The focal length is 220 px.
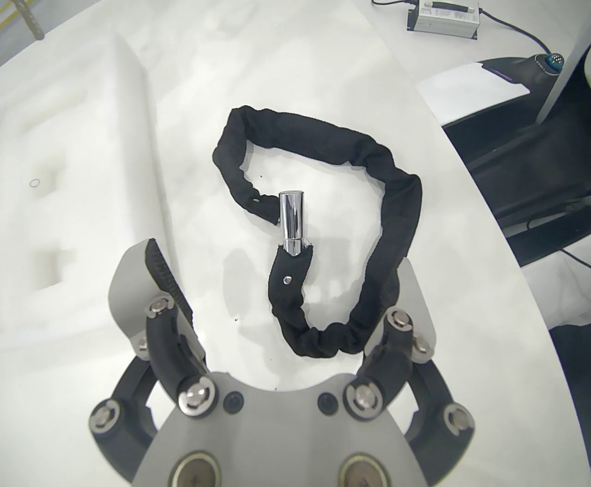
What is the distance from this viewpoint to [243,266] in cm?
19.6

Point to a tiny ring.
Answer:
(34, 182)

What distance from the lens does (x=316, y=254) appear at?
190mm

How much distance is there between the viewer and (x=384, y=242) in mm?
171

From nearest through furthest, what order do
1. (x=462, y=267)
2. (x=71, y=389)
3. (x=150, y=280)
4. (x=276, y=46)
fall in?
(x=150, y=280), (x=462, y=267), (x=71, y=389), (x=276, y=46)

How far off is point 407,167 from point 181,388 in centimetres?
22.4

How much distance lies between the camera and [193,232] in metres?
0.208

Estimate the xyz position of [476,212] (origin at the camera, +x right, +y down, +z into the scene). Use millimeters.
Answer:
(165, -29, 180)

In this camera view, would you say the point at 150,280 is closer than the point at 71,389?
Yes

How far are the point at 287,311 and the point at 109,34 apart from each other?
1.141 ft

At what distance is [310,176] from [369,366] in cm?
16.9

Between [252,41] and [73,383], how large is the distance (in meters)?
0.410

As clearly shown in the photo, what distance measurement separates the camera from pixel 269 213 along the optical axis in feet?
0.593

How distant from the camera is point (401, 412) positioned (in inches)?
6.35

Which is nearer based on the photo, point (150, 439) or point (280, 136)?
point (150, 439)

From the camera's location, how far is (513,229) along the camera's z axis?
0.453m

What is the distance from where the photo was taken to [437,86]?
1.456ft

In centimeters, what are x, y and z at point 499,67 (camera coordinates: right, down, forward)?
(48.3, -39.8, 43.0)
